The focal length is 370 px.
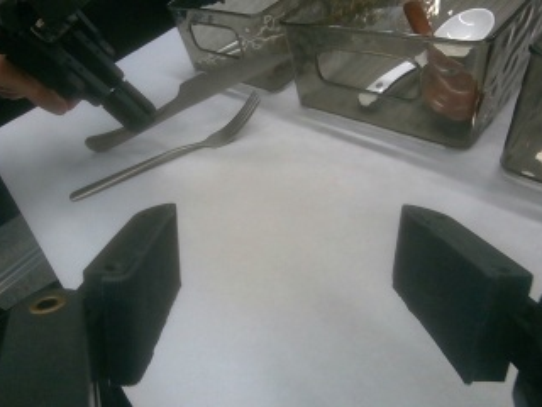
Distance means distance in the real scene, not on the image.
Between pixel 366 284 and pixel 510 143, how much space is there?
0.117 meters

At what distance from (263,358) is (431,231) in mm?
132

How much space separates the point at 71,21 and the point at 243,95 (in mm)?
163

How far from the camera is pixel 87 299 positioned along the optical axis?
0.065m

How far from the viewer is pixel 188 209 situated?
278 mm

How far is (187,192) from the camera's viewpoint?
0.958 feet

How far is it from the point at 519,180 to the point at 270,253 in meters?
0.156

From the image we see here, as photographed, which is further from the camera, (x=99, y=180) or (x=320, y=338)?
(x=99, y=180)

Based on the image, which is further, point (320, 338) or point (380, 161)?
point (380, 161)

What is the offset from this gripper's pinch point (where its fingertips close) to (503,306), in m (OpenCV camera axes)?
(0.039, 0.012, -0.044)

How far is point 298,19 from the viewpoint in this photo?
301mm

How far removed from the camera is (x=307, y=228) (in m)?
0.240

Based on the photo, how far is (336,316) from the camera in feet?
0.640

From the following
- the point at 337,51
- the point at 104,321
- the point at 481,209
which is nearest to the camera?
the point at 104,321

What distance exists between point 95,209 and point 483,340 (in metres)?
0.301

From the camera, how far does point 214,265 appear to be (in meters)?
0.237

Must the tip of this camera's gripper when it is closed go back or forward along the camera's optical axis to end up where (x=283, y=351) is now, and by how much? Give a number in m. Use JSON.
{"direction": "forward", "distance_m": 0.076}

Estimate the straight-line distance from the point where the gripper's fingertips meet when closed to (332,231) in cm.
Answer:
12.6

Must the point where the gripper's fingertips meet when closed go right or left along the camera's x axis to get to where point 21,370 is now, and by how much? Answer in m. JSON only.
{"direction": "left", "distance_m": 0.038}

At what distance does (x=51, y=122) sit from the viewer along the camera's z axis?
1.440ft

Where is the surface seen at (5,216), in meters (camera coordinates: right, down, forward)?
(-0.983, 0.047, 1.309)

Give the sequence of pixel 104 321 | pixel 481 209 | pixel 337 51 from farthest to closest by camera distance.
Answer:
pixel 337 51
pixel 481 209
pixel 104 321

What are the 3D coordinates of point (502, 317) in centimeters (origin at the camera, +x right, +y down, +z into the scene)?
(4.2, 2.1, 6.9)

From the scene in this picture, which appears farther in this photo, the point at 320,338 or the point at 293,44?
the point at 293,44

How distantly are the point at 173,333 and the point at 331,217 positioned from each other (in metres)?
0.119

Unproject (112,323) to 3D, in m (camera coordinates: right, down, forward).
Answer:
(-0.029, 0.022, 0.066)

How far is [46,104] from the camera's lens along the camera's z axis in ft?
0.947
